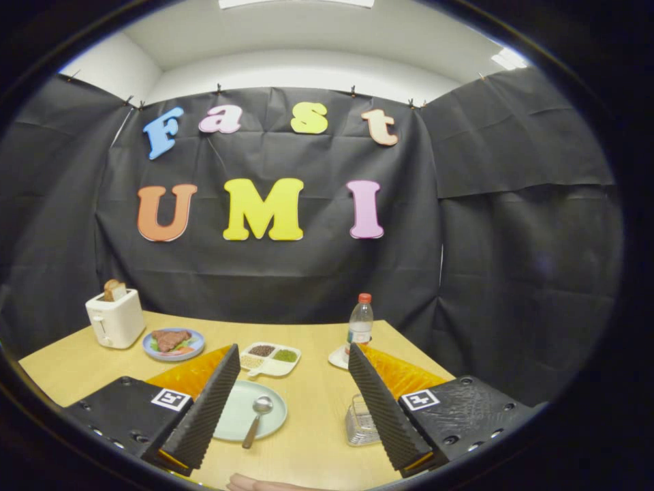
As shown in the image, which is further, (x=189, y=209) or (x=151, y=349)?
(x=189, y=209)

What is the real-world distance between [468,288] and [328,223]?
0.745 m

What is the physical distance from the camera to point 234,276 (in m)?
0.883

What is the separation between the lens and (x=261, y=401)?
31.5 centimetres

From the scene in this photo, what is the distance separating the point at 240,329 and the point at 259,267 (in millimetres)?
327

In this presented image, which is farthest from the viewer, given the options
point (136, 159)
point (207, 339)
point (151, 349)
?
point (136, 159)

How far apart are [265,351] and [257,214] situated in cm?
64.5

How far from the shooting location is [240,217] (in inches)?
35.46

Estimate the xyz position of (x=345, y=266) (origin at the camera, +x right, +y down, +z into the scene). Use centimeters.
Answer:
(8.3, 10.8, 99.9)

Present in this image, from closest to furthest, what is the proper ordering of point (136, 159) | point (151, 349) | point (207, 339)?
point (151, 349), point (207, 339), point (136, 159)

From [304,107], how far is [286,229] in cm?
78.4

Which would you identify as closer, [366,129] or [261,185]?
[261,185]

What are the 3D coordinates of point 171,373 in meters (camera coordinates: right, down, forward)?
(-0.079, 0.078, 0.073)

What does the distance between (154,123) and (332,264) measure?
4.385 ft

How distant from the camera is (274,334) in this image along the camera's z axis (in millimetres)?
685

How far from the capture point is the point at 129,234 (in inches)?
28.72

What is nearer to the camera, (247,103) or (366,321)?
(366,321)

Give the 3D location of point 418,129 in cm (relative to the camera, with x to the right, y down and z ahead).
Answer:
(57.3, -78.8, 105.4)

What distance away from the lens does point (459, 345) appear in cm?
79.9

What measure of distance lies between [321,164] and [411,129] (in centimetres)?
63.5

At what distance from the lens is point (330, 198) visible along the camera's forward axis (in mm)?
1000

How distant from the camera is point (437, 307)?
101.4cm

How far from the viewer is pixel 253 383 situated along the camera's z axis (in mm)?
358
